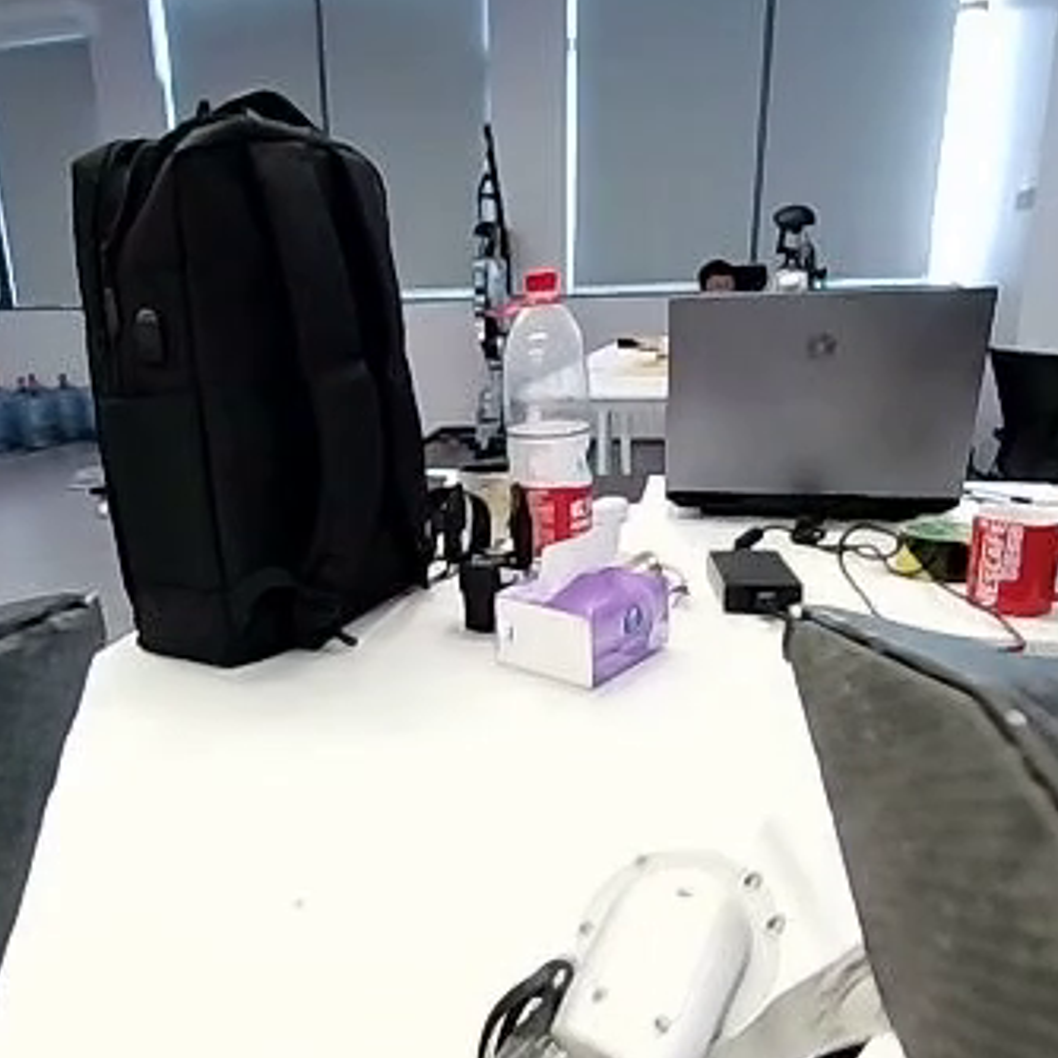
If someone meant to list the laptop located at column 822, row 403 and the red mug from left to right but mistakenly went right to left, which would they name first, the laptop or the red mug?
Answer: The red mug
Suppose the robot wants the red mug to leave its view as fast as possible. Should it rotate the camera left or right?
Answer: Left
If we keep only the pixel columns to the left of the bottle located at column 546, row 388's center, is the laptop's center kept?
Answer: No
